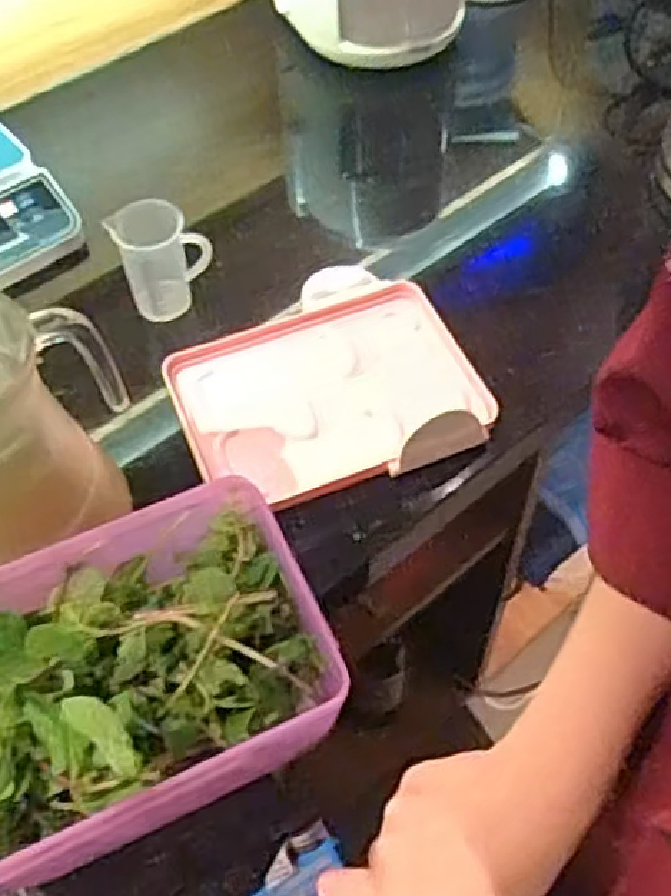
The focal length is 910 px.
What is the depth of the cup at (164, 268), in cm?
70.6
